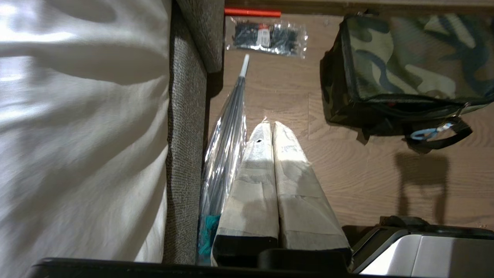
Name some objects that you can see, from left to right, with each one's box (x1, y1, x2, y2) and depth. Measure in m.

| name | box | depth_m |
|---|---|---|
| white sheet | [0, 0, 171, 278] | 0.164 |
| gray fabric sofa | [163, 0, 224, 264] | 0.438 |
| transparent umbrella | [196, 54, 249, 265] | 0.620 |
| red tube | [225, 8, 281, 17] | 0.710 |
| camouflage bag | [321, 14, 494, 149] | 0.506 |

